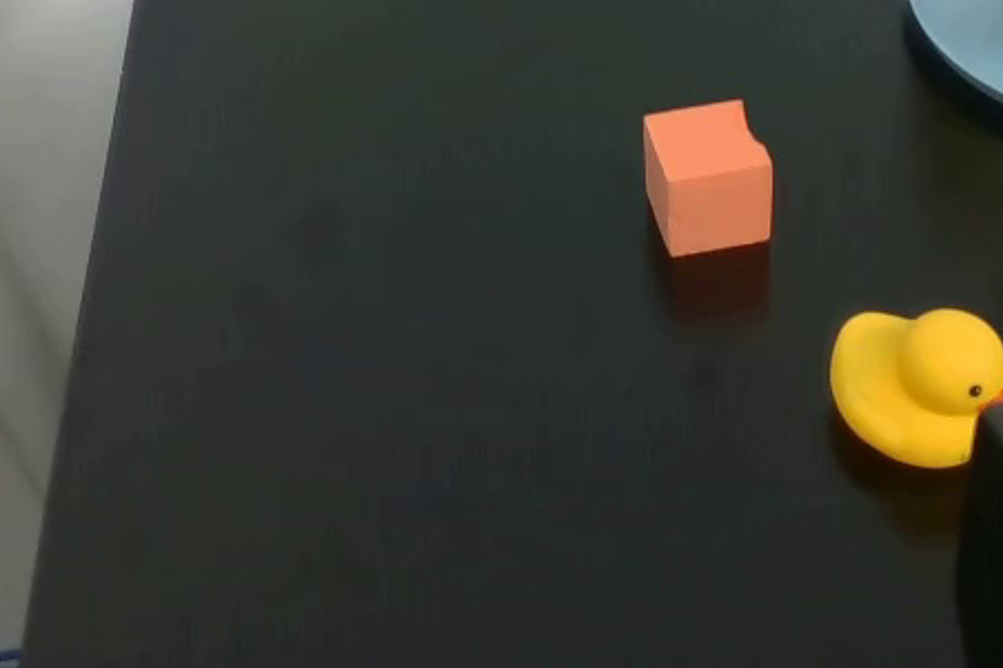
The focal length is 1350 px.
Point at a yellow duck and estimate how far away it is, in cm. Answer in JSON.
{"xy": [919, 385], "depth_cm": 38.2}
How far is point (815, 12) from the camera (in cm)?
56.6
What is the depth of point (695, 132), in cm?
46.2
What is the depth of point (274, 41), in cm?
57.5
